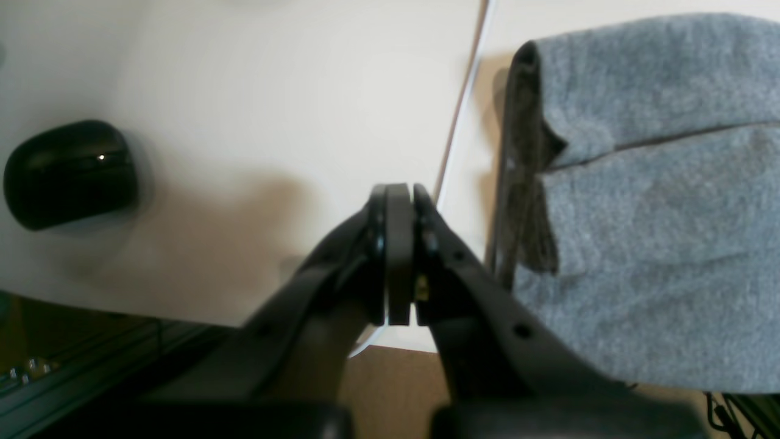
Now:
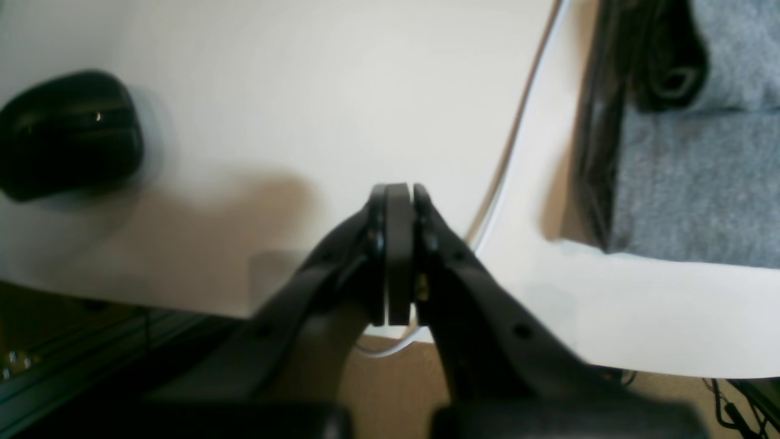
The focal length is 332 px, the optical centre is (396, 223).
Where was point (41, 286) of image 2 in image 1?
[58, 301]
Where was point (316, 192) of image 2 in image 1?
[285, 214]
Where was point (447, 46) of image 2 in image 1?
[387, 86]
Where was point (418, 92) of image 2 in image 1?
[366, 127]
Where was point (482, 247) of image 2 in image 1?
hidden
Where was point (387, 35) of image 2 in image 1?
[337, 78]
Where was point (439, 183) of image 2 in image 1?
hidden
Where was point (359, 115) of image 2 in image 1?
[317, 147]
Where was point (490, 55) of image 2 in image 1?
[424, 93]
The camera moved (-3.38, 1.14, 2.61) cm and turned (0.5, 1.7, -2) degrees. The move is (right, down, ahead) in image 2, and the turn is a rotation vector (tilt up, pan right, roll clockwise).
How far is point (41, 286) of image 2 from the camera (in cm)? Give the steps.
Same point in image 1: (58, 301)
Lens distortion: too large to triangulate
Depth by eye ≈ 24.0 cm
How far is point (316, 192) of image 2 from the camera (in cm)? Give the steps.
Same point in image 1: (285, 214)
Lens distortion: small
Corrected for the turn = (285, 214) rotated by (-0.5, -1.7, 2) degrees = (274, 213)
Disparity in x = 274 - 316 = -42 px
Pixels from centre = 274 - 396 = -122 px
Depth = (focal length × move right - pixels from centre × move ahead) / disparity = (332 × (-3.38) - (-122) × 2.61) / (-42) = (-1122.16 - (-318.42)) / (-42) = -803.74 / (-42) = 19.1 cm
